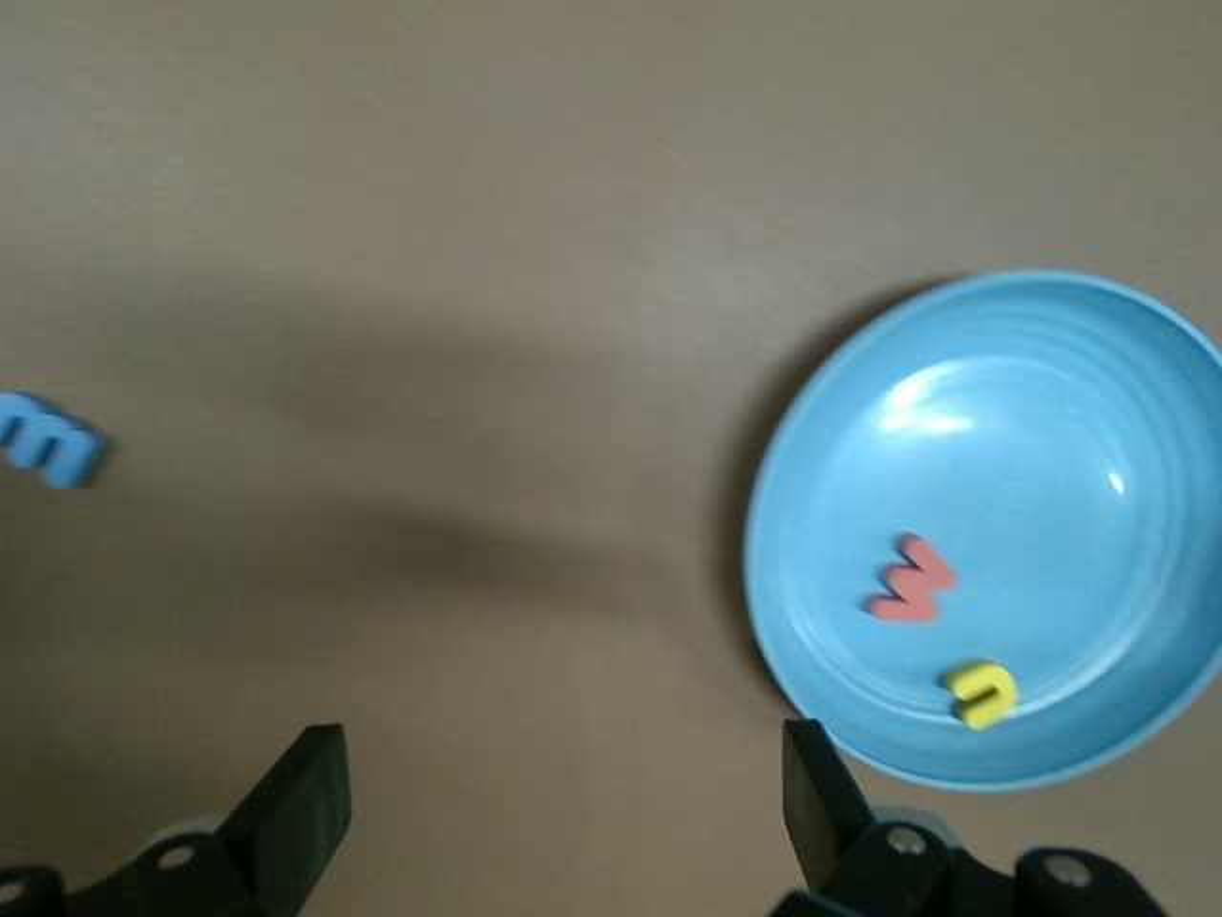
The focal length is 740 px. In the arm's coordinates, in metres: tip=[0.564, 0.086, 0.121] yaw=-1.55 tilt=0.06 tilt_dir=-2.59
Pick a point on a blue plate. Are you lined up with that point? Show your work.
Blue plate: at (1024, 421)
Where the gripper would land: (573, 561)
Error right in the image: about 0.172 m
Error up in the image: about 0.052 m
Image right, in the arm's axes = (cos(yaw), sin(yaw)) = (cos(-1.55), sin(-1.55)) = (0.021, -1.000)
Image up, in the arm's axes = (-sin(yaw), cos(yaw)) = (1.000, 0.021)
Move = error right * image right + error up * image up = 0.172 * (0.021, -1.000) + 0.052 * (1.000, 0.021) = (0.056, -0.171) m
New position = tip + move = (0.564, 0.086) + (0.056, -0.171) = (0.620, -0.085) m
Length of the move = sqrt(0.056^2 + (-0.171)^2) = 0.180 m
Lined up (within 0.02 m)? 0.180 >= 0.02, so no
